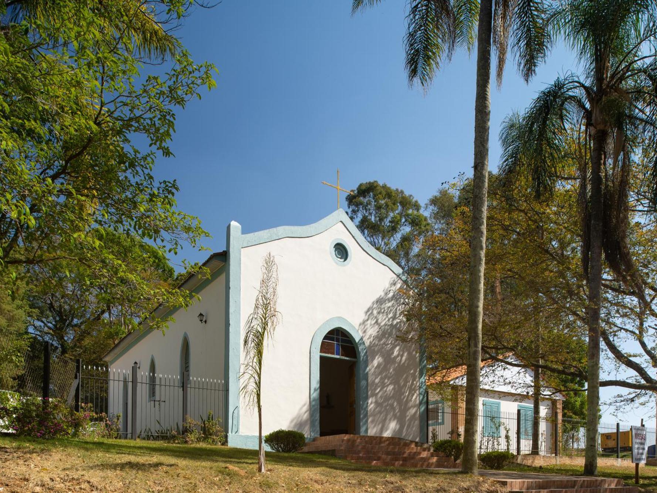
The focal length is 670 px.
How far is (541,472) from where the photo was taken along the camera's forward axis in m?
17.3

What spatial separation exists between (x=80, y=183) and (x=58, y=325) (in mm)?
32701

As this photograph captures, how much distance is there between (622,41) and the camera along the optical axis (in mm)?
16607

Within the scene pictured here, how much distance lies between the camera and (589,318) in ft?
52.6

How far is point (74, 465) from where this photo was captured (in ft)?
31.5

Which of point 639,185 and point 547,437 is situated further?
point 547,437

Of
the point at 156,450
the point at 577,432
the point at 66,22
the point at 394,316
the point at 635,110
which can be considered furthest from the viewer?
the point at 577,432

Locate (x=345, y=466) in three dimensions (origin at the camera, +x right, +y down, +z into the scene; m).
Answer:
(0.33, 4.31, 13.02)

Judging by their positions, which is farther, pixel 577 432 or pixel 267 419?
pixel 577 432

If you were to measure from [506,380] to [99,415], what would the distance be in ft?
40.5

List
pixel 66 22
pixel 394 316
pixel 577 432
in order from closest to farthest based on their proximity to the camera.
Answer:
pixel 66 22 → pixel 394 316 → pixel 577 432

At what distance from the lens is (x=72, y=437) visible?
41.4 feet

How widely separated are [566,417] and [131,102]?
2954cm

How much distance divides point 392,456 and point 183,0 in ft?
38.0

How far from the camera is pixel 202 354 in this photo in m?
18.3

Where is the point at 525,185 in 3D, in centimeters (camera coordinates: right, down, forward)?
(545, -168, 1827)

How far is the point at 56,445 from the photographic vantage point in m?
11.0

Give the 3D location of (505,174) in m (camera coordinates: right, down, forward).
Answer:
(4.91, -1.99, 18.42)

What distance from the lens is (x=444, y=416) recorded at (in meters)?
25.4

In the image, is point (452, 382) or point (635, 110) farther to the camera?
point (452, 382)

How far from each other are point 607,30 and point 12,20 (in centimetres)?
1326

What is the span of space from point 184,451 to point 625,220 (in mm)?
11675

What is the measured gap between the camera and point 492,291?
87.7 feet
